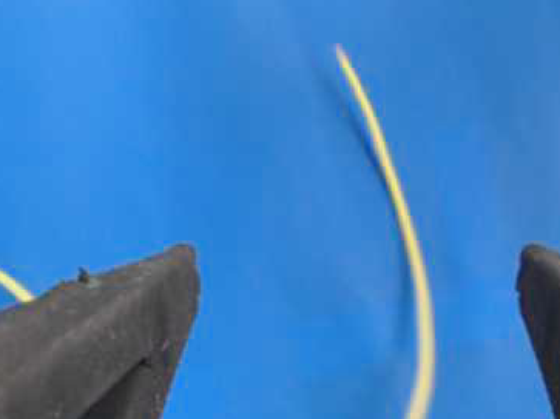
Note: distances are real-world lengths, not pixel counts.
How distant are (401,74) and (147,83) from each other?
0.080 metres

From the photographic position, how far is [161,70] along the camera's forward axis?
29.6cm

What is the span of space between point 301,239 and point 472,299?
57 mm

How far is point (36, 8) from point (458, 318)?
15.8 cm

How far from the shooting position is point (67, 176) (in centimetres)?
28.7

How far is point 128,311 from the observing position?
4.67 inches

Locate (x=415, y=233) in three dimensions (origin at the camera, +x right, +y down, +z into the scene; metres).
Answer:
(0.042, 0.007, 0.303)

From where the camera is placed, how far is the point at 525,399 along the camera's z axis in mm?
296

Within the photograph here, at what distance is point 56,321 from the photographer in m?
0.105

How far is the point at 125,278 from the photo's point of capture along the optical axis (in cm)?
12.7

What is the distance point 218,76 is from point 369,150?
52 millimetres

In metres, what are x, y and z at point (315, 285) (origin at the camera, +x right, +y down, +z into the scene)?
(0.011, 0.023, 0.294)

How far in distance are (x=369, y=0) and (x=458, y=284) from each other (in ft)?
0.311

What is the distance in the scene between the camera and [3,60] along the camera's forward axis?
0.293 metres

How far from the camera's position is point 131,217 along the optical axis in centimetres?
28.6

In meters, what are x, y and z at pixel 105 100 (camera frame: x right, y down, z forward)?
(-0.051, -0.032, 0.292)

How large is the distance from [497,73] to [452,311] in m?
0.080

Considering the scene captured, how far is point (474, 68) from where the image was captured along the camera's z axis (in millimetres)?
316
